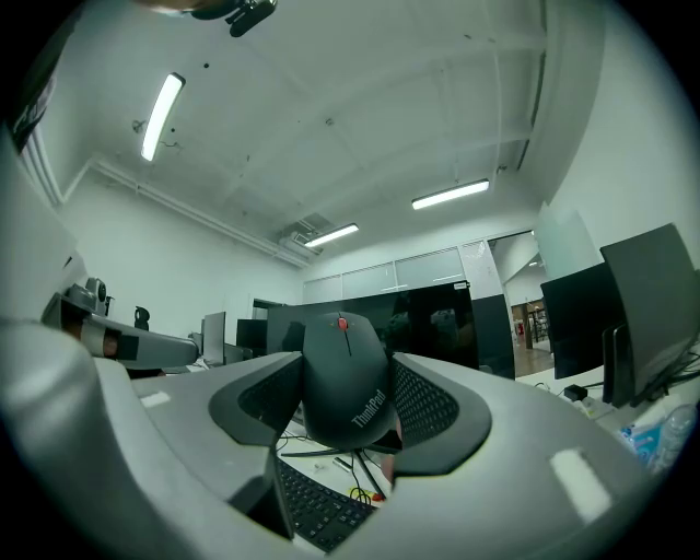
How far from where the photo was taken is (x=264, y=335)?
3.652 ft

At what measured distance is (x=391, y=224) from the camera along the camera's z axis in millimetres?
3092

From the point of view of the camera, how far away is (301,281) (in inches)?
157.45

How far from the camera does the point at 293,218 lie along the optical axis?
3.225 meters

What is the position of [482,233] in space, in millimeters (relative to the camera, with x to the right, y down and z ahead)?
(2125, -679, 2227)

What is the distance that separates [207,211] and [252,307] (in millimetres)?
1908

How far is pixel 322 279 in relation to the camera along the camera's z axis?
3670 millimetres

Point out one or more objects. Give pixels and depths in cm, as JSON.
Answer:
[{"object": "black computer mouse", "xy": [349, 382], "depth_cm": 9.5}]

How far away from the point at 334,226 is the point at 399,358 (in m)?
3.918

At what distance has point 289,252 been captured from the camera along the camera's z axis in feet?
11.705

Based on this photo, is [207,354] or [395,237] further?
[395,237]

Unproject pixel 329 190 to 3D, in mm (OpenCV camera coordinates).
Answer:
(-385, -1484, 2703)

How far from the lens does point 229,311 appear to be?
250.0 cm

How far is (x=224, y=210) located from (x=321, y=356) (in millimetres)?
3669

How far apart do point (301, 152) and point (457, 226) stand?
2.710 metres

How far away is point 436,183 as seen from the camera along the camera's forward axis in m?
2.595

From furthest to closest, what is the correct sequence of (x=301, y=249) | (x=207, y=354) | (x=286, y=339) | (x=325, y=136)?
(x=301, y=249), (x=325, y=136), (x=207, y=354), (x=286, y=339)

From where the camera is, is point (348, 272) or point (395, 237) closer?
point (395, 237)
